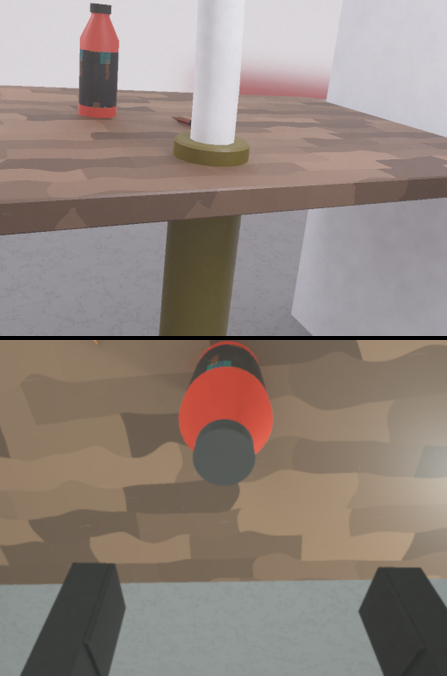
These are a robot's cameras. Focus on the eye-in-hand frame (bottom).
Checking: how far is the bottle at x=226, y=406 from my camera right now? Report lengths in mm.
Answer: approximately 171 millimeters
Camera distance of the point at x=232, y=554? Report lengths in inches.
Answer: approximately 16.1 inches
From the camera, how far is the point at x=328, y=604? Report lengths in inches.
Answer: approximately 56.1 inches
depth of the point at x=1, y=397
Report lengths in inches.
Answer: approximately 12.0 inches
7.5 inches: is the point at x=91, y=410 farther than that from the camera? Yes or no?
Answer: yes
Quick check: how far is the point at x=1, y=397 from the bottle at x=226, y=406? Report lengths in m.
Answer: approximately 0.253 meters
